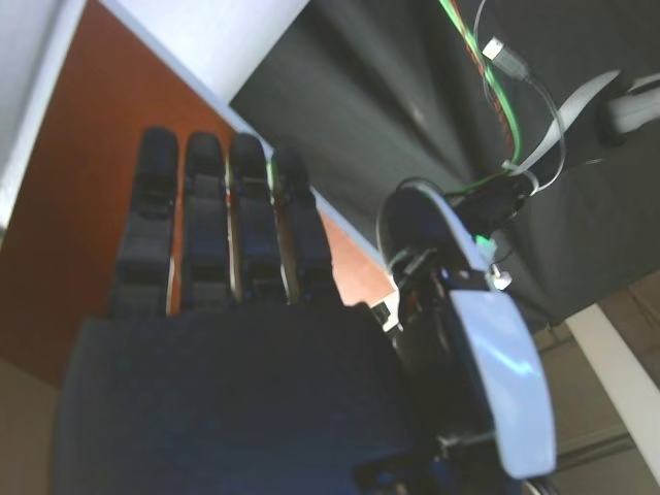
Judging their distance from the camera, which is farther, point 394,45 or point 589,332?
point 589,332

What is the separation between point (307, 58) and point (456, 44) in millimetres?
275

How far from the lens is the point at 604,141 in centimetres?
37.7

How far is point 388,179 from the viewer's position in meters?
0.722

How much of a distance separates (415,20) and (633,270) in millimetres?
769

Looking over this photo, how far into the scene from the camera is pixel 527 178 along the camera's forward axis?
15.31 inches

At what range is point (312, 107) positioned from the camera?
2.171 ft

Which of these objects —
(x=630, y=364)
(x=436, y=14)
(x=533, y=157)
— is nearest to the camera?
(x=533, y=157)

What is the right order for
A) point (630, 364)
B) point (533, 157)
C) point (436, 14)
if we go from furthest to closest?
point (630, 364) > point (436, 14) > point (533, 157)

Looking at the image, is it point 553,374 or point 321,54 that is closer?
point 321,54

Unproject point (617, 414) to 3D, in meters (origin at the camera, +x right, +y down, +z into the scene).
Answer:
(1.234, 0.643, 1.345)

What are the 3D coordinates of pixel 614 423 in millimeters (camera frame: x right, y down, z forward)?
(1219, 682, 1342)

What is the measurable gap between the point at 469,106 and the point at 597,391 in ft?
5.051

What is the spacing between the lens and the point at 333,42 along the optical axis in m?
0.596

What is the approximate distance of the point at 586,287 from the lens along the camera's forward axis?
0.810 meters

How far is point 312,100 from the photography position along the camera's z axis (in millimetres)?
654

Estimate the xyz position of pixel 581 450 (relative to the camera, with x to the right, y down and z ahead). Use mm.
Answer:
(1116, 828, 1400)

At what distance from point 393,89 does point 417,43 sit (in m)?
0.085

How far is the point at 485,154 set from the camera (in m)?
0.670

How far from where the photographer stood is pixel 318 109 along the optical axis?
663 mm

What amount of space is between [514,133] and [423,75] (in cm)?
31.4

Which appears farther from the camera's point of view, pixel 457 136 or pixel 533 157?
pixel 457 136

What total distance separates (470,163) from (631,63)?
0.317 m
